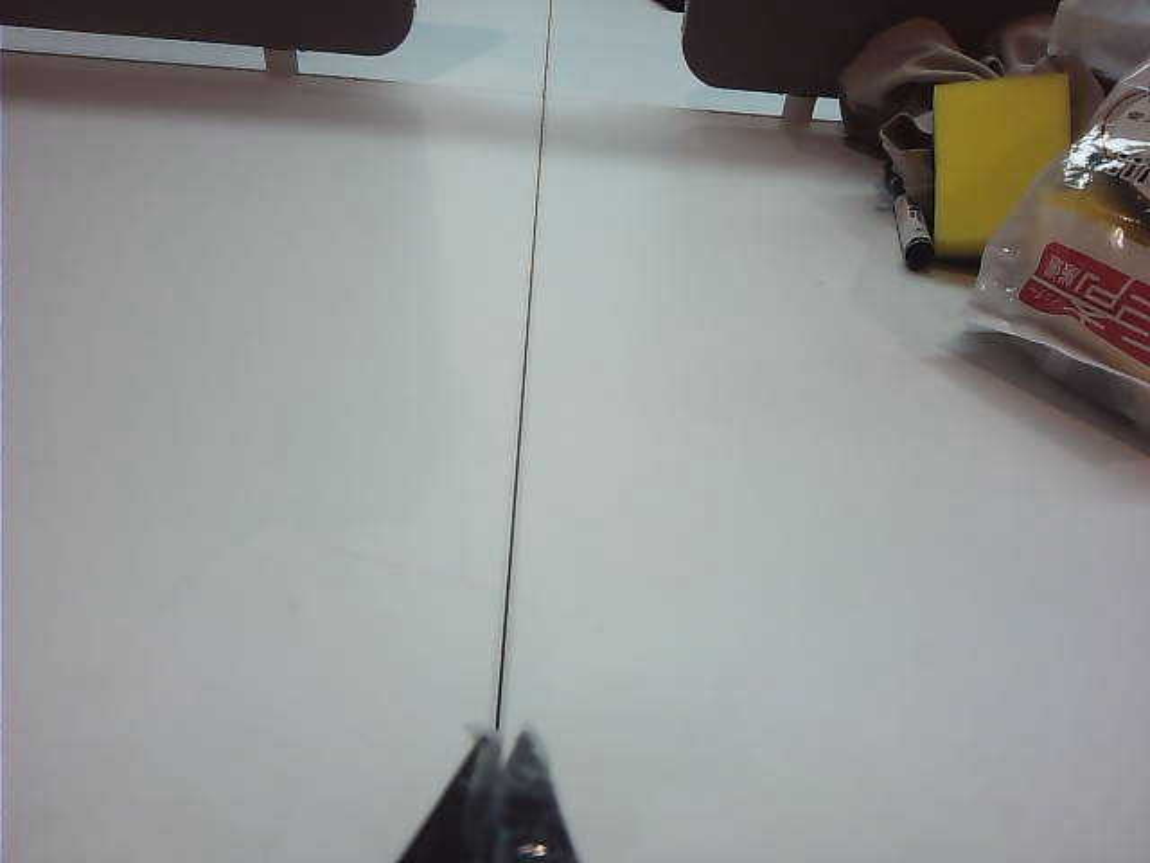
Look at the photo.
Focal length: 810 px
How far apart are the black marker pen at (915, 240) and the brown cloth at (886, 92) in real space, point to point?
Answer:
154 millimeters
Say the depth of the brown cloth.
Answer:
558 millimeters
